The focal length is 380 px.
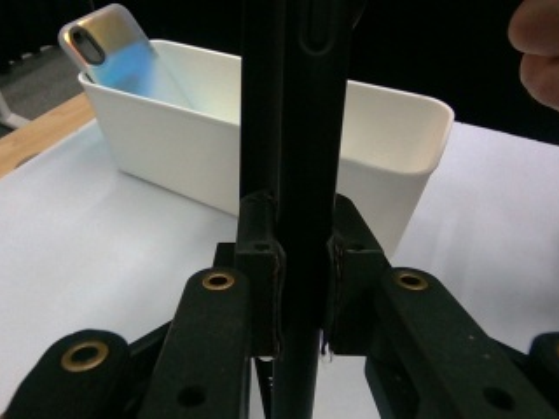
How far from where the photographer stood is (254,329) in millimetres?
79

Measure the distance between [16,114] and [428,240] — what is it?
5.808ft

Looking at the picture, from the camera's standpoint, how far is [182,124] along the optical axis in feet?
0.863

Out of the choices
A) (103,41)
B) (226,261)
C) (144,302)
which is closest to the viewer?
(226,261)

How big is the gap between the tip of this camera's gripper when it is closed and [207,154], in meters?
0.176

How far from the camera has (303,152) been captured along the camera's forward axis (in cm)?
7.3

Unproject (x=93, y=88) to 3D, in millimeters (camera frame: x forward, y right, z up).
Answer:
(279, -142, 93)

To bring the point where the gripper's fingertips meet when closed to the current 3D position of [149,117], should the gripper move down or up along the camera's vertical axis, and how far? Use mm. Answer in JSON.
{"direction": "up", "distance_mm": 75}

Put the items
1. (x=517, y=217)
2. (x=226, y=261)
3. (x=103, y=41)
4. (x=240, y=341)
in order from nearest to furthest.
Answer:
(x=240, y=341) → (x=226, y=261) → (x=103, y=41) → (x=517, y=217)

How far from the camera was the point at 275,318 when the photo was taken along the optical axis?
7.9 cm

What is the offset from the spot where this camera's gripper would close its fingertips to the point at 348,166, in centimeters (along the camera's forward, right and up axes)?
(11.0, 3.6, 3.2)

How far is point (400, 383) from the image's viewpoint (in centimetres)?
6.8

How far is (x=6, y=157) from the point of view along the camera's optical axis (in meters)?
0.393

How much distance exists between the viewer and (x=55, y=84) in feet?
5.843

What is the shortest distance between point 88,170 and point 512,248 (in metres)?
0.374

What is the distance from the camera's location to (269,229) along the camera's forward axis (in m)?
0.086

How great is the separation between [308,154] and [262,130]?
3.8cm

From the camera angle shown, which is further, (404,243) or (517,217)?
(517,217)

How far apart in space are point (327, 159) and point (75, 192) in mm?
319

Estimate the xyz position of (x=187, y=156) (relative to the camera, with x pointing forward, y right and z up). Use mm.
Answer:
(284, -70, 41)

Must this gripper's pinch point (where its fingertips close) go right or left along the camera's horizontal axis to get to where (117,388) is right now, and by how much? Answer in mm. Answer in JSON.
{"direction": "left", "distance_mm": 27}

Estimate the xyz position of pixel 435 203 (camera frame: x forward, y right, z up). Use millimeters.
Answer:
(338, 136, 5)

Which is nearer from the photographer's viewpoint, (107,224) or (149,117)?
(149,117)

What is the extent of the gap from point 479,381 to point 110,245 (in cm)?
28.3

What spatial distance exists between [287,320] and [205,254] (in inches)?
8.16

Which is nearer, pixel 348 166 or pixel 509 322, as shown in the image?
pixel 348 166

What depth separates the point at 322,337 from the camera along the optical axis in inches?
3.62
